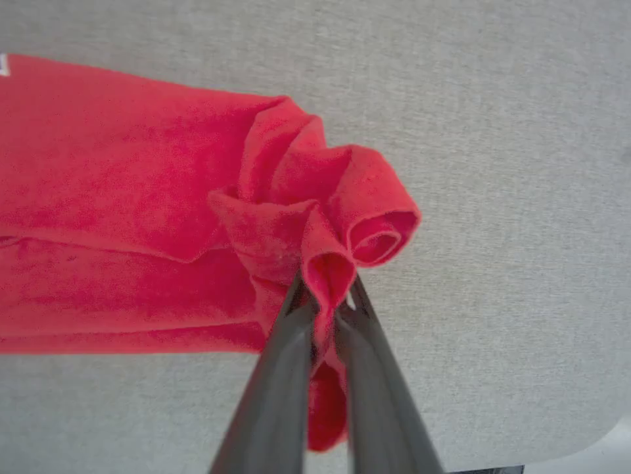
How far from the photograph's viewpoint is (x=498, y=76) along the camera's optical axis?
174 mm

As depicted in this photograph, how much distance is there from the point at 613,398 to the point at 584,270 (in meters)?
0.105

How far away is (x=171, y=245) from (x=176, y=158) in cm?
4.0

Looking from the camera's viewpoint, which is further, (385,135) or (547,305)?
(547,305)

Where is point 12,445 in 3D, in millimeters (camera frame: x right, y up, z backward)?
(-164, -112, -166)

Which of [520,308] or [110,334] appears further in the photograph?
[520,308]

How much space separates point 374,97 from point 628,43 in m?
0.171

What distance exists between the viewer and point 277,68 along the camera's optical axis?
0.153 metres

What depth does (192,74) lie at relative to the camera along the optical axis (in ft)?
0.485

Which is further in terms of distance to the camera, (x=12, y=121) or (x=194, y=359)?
(x=194, y=359)

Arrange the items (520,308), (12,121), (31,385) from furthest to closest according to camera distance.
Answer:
1. (520,308)
2. (31,385)
3. (12,121)

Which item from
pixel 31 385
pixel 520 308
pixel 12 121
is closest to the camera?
pixel 12 121

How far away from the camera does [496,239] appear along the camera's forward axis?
0.615ft

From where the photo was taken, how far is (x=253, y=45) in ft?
0.494

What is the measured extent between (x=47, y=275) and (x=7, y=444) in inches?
4.21

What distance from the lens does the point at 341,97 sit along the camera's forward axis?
0.524 feet

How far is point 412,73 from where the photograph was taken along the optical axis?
16.5cm

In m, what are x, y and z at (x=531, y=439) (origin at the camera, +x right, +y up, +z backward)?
(0.146, -0.136, -0.214)

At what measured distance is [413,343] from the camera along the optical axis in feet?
0.623

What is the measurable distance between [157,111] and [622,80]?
263 mm

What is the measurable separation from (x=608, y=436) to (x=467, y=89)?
26.8 cm

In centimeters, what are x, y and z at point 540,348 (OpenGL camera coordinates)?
(14.4, -7.1, -20.4)

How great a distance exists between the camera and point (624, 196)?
0.650 ft
